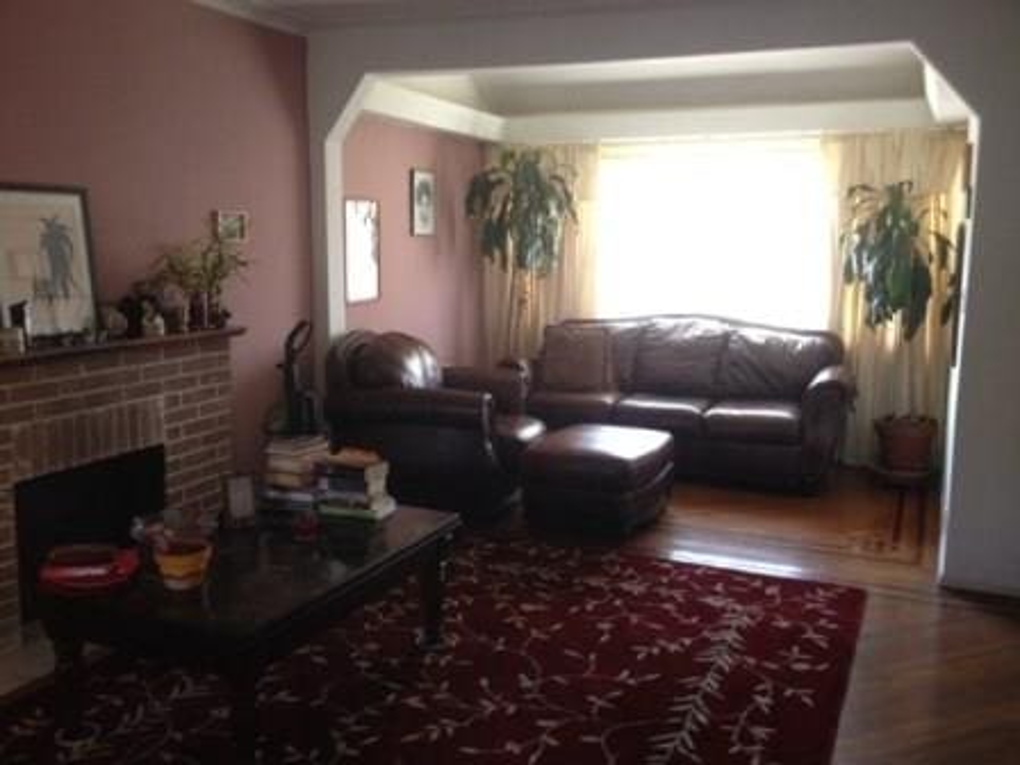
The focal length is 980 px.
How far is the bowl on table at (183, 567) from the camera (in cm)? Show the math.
Opposite edges: (153, 555), (212, 555)
Real span ≈ 16.0 cm
Span in the image = 212 - 153 = 59 px
Distance from the camera = focal length * real span / span in the image = 980 * 16.0 / 59 = 265.8 cm
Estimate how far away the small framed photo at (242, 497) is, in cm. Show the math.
Opposite edges: (239, 475), (242, 525)
Real span ≈ 16.7 cm
Span in the image = sqrt((242 - 239)^2 + (525 - 475)^2) = 50 px
Distance from the camera = focal length * real span / span in the image = 980 * 16.7 / 50 = 327.3 cm
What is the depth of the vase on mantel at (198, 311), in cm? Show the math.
Opposite edges: (198, 291), (198, 330)
Real span ≈ 16.0 cm
Span in the image = 330 - 291 = 39 px
Distance from the camera = focal length * real span / span in the image = 980 * 16.0 / 39 = 402.1 cm
